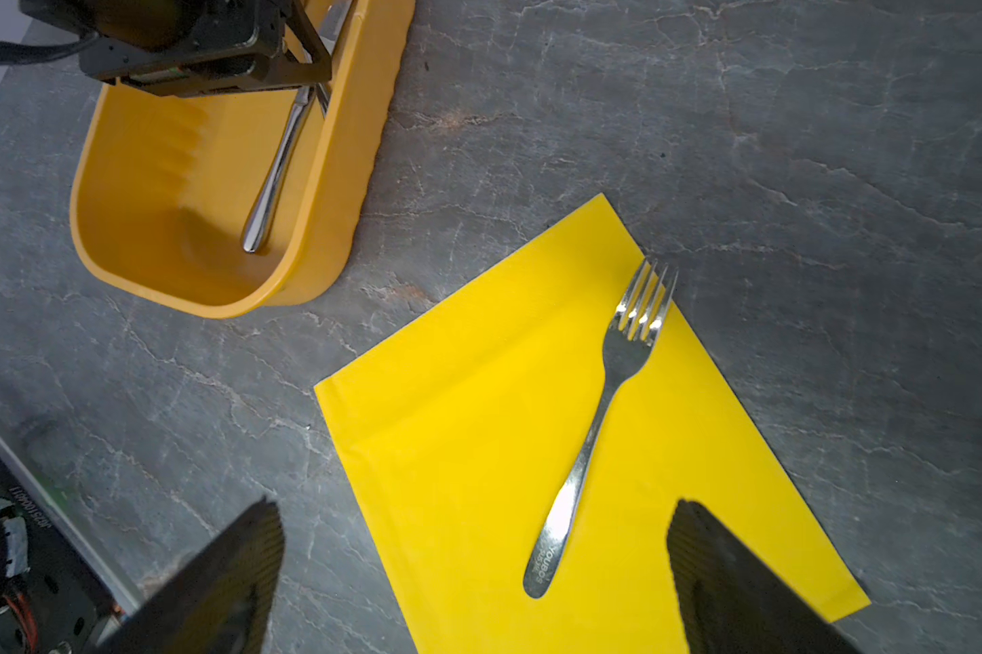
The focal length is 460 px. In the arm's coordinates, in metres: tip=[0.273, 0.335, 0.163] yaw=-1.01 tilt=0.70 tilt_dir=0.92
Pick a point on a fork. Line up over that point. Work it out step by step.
Fork: pixel (597, 432)
Where the gripper would land: (550, 423)
Error right in the image ~ 0.023 m
Error up in the image ~ -0.003 m
Image right, in the arm's axes = (cos(yaw), sin(yaw)) = (cos(-1.01), sin(-1.01)) = (0.532, -0.847)
Image up, in the arm's axes = (-sin(yaw), cos(yaw)) = (0.847, 0.532)
Move = error right * image right + error up * image up = 0.023 * (0.532, -0.847) + (-0.003) * (0.847, 0.532) = (0.010, -0.021) m
Goal = tip + move = (0.273, 0.335) + (0.010, -0.021) = (0.283, 0.314) m
Length of the move = sqrt(0.010**2 + (-0.021)**2) = 0.023 m
Lined up before moving (within 0.02 m)? 0.023 >= 0.02, so no
